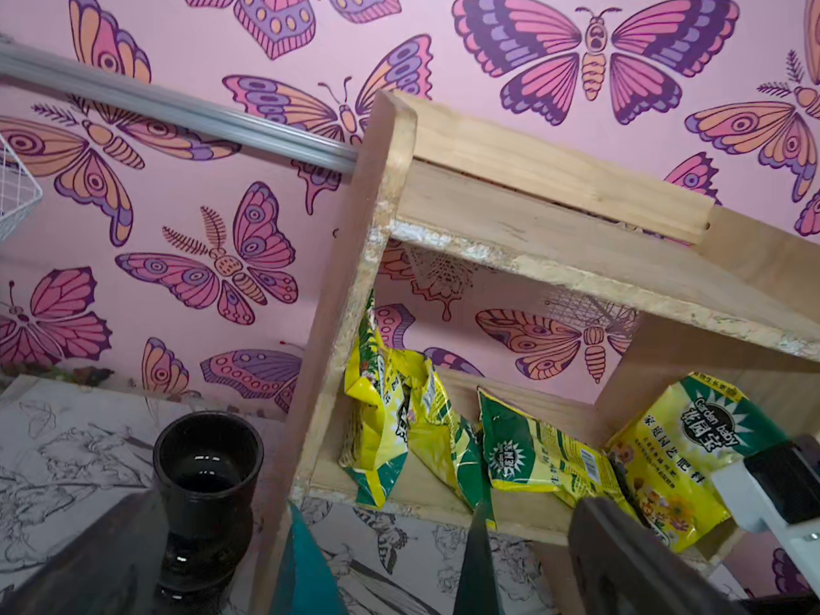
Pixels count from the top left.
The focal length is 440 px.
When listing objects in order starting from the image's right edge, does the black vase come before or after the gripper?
after
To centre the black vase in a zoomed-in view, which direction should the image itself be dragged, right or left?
right
